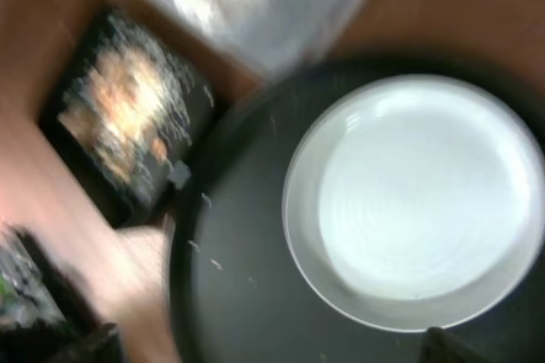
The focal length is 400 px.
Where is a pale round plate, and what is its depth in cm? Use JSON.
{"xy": [418, 196], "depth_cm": 30.1}
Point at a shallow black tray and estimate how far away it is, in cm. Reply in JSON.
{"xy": [287, 362], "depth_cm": 33.9}
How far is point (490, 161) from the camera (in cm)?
27.8
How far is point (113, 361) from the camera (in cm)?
8.8
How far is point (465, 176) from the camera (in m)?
0.286
